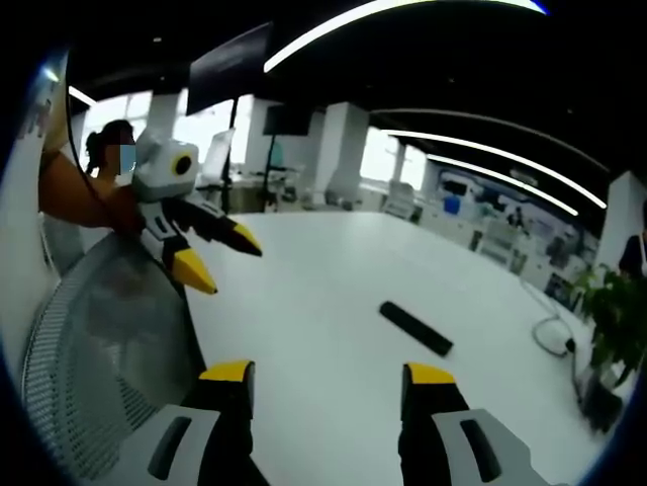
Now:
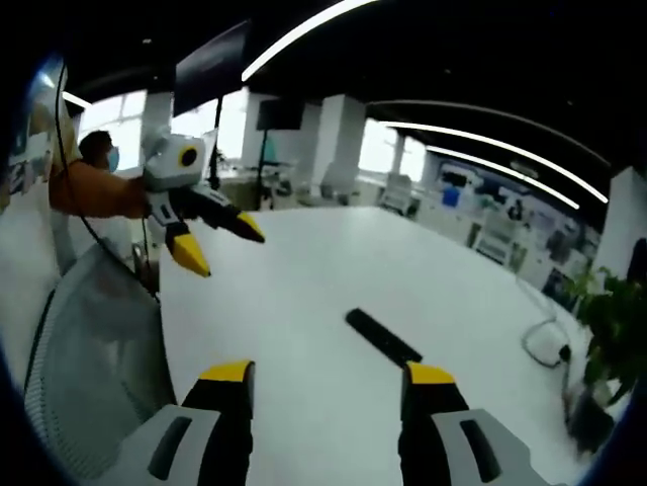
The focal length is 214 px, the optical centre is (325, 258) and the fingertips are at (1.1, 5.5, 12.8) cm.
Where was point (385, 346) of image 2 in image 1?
[419, 334]
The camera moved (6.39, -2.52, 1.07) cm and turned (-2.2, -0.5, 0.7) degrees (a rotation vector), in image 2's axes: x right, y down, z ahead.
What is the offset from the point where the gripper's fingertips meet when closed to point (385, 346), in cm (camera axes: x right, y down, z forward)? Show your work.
Same point in image 1: (419, 334)
Lens distortion: too large to triangulate
Estimated depth ~ 30.1 cm
Right of the camera ~ 9.3 cm
Down from the camera ~ 13.5 cm
From the fingertips = (right, down, depth) - fingertips = (9.3, 13.5, 30.1) - (1.1, 5.5, 12.8) = (8.2, 8.0, 17.3) cm
Would the fingertips close on that exact spot? no
